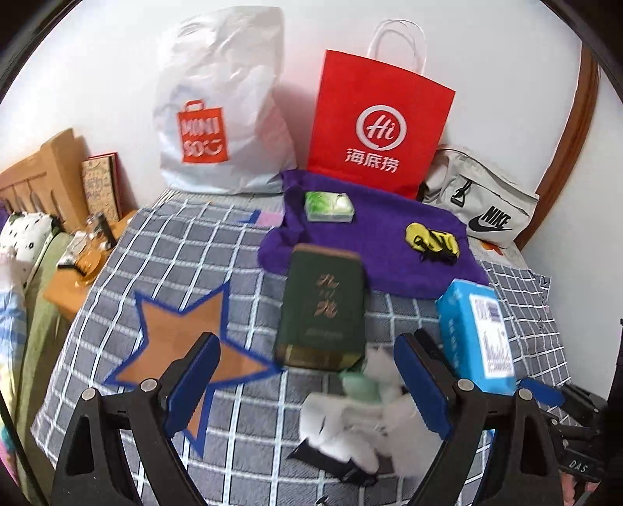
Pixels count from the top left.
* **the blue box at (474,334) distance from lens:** 22.1 cm
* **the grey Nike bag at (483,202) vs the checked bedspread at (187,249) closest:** The checked bedspread
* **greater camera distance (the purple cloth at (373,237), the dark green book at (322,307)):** The purple cloth
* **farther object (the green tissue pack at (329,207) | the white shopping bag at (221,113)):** The green tissue pack
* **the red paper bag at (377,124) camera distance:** 33.1 cm
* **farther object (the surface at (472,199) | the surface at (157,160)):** The surface at (157,160)
